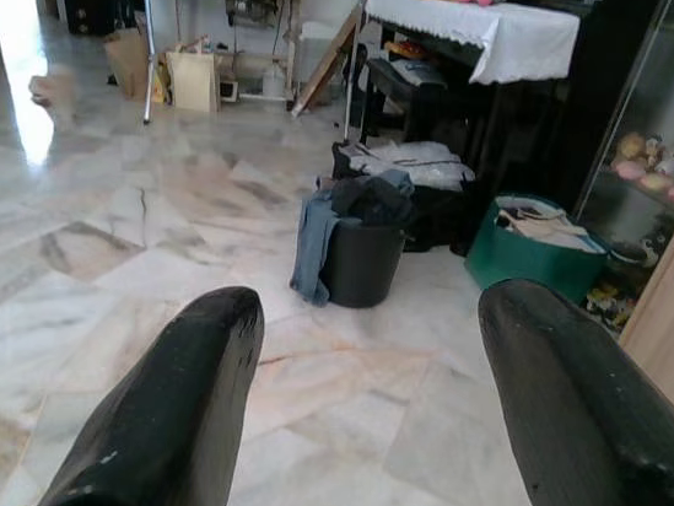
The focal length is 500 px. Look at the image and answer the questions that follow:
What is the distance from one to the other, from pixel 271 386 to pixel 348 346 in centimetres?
22.4

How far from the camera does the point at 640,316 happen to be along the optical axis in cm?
111.5

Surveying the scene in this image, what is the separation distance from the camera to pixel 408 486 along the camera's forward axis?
0.92 m

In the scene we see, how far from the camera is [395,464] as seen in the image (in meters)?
0.95

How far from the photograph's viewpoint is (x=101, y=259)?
55.25 inches

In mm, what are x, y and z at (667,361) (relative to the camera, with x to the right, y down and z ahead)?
(684, 225, 1032)

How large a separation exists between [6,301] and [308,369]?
30.19 inches

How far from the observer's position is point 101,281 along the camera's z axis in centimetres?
131.7

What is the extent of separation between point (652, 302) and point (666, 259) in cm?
9.7

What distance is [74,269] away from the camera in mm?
1350

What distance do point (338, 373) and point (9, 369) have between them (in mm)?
703

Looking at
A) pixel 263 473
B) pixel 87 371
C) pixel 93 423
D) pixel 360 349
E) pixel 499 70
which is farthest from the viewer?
pixel 499 70

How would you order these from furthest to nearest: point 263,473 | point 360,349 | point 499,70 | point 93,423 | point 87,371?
point 499,70, point 360,349, point 87,371, point 263,473, point 93,423

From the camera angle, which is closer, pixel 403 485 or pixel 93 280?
pixel 403 485

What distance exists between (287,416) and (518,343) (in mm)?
992

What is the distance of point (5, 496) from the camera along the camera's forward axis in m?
0.82

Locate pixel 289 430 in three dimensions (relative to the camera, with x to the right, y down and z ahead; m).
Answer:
(-0.097, 0.356, 0.989)

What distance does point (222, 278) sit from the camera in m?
1.39

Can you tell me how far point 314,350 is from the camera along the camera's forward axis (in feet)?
3.90

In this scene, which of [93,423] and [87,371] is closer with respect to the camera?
[93,423]

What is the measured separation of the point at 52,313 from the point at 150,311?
228 mm

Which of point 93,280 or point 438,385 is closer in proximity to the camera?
point 438,385

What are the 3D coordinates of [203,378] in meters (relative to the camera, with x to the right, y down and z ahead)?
(-0.018, 0.017, 0.066)
